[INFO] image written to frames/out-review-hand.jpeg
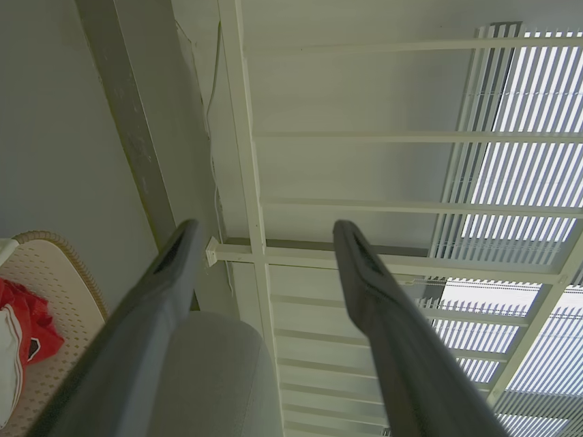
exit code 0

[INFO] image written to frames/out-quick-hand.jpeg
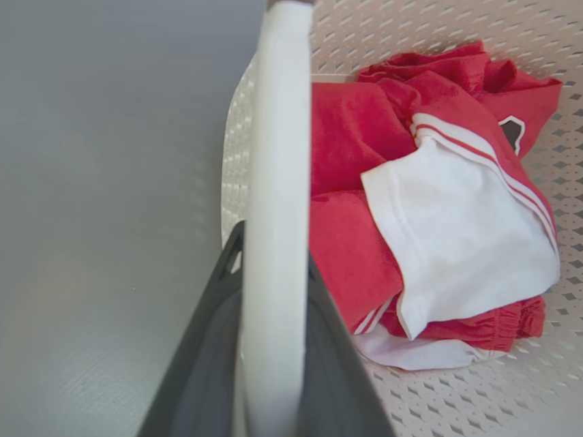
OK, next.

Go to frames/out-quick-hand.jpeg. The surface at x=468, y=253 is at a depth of 17.4 centimeters.
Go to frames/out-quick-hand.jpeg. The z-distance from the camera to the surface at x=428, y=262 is 16.8 centimeters.
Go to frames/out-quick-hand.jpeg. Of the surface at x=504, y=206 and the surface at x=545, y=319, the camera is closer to the surface at x=504, y=206.
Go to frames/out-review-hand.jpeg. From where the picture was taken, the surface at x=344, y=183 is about 111.1 centimeters away.
